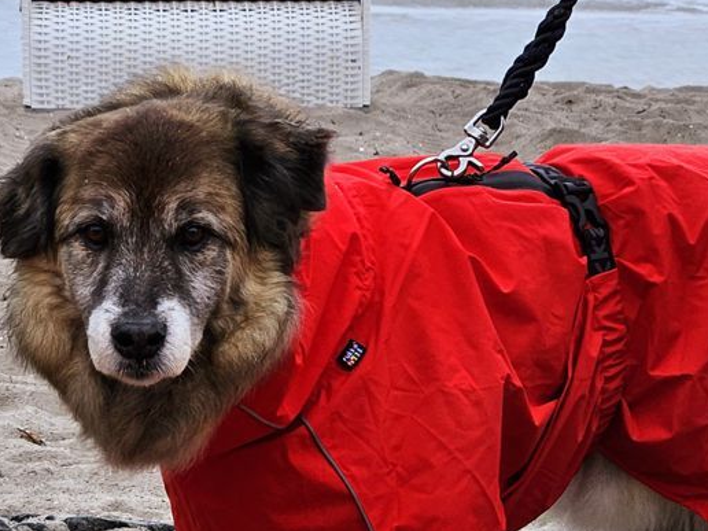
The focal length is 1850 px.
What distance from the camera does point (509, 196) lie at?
12.1 feet

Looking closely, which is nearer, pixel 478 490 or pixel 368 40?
pixel 478 490

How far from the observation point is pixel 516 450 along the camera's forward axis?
3559 millimetres

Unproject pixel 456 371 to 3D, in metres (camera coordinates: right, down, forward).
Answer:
(0.19, 0.19, 3.38)

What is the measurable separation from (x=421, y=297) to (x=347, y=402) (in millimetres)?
253

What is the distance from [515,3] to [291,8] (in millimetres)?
9977

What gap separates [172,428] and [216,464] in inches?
4.1

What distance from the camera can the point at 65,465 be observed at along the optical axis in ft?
23.5

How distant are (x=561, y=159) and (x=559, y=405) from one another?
60cm

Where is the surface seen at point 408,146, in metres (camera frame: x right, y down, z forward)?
(0.34, -0.75, 11.62)

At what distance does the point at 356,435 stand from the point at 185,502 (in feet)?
1.31

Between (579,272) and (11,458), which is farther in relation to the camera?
(11,458)

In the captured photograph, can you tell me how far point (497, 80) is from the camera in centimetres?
1458

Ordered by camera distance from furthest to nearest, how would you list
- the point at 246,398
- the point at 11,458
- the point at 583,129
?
the point at 583,129 > the point at 11,458 > the point at 246,398

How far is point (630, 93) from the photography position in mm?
13025

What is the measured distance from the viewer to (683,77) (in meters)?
15.8

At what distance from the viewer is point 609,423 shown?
3.73 m

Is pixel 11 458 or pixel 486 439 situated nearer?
pixel 486 439

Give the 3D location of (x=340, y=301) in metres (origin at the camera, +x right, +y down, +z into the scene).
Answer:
(-0.02, 0.07, 3.40)

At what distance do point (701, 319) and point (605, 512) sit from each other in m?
0.52

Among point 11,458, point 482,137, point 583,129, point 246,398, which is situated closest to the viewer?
point 246,398

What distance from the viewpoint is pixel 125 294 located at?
3305mm

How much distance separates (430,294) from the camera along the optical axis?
11.3ft
